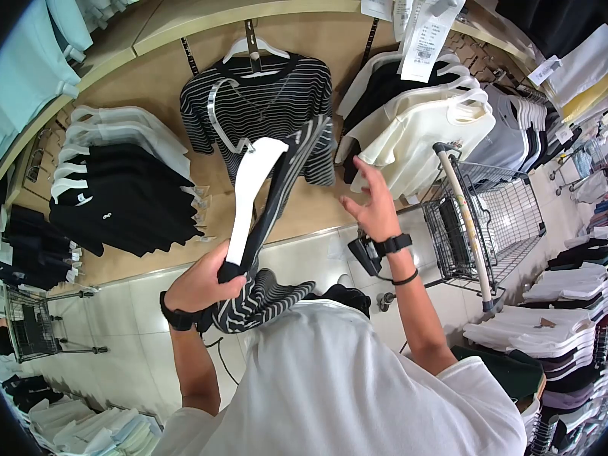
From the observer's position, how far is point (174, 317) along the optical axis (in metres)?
0.265

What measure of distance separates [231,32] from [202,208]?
0.852 meters

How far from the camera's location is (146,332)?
1200mm

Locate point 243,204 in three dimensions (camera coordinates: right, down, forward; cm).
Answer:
(-7.5, -2.9, 28.2)

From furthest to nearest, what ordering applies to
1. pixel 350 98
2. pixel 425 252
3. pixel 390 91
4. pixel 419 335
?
1. pixel 425 252
2. pixel 350 98
3. pixel 390 91
4. pixel 419 335

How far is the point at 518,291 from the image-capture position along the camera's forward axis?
1.340 metres

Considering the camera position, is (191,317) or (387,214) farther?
(387,214)

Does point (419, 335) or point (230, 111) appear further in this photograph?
point (230, 111)

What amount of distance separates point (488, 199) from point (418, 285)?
3.711 feet

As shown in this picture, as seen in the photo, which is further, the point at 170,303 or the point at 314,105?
the point at 314,105

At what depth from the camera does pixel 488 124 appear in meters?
0.570

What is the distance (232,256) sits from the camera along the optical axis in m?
0.299

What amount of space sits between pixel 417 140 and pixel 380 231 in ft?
1.509

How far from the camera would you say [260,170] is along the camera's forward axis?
0.906ft

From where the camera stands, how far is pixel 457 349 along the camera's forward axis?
91.9 cm

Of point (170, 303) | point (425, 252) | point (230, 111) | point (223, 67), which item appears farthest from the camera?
point (425, 252)

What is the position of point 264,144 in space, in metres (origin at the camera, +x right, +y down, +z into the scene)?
(-0.049, -0.102, 0.273)

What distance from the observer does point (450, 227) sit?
2.753 ft

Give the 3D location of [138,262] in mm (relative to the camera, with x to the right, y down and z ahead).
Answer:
(-1072, 228, 1230)

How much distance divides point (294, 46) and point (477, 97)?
0.582m

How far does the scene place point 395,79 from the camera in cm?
55.4

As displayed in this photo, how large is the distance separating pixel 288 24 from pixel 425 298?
770mm

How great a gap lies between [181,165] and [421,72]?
78.1cm
